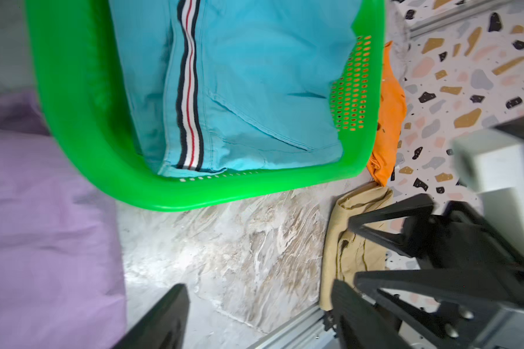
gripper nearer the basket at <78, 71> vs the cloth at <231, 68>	The basket
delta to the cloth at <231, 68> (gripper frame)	30 mm to the left; 91 mm up; 167 mm forward
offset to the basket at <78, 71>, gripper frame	92 mm to the left; 88 mm up; 49 mm forward
